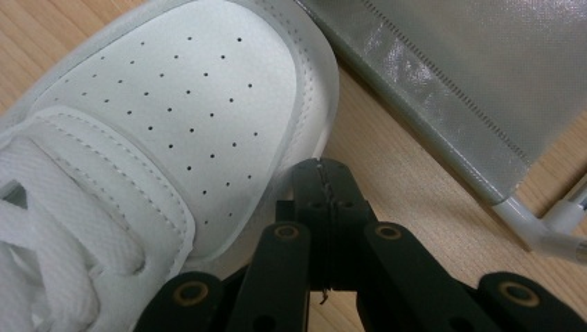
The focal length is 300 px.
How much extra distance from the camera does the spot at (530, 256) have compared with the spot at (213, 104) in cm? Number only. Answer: 4.1
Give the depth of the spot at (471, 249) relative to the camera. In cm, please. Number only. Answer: 15.0
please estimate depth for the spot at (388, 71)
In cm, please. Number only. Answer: 14.5
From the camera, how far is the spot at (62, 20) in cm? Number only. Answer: 14.5
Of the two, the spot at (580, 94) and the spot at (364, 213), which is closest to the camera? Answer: spot at (364, 213)
